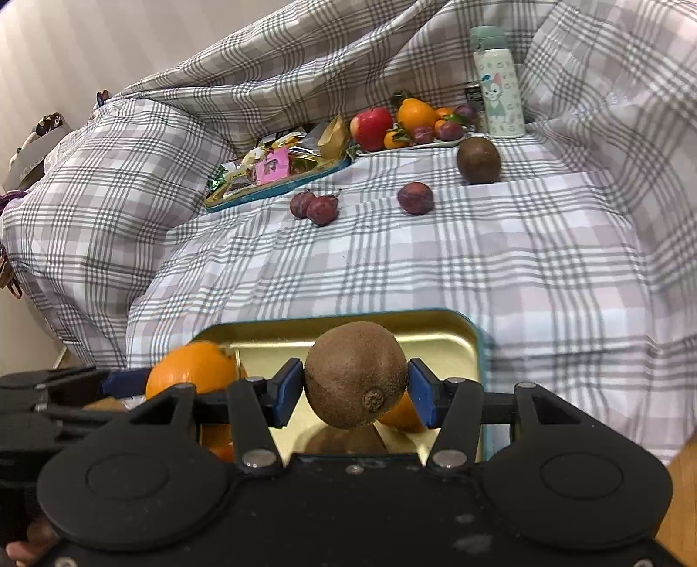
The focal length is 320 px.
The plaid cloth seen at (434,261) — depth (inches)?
approximately 12.7 in
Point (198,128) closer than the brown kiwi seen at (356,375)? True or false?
false
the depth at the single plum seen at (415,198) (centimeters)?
approximately 36.4 cm
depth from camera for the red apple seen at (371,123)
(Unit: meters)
approximately 0.500 m
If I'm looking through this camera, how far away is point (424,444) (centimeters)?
approximately 20.8 cm
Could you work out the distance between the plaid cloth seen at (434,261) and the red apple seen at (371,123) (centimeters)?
approximately 30.9 cm
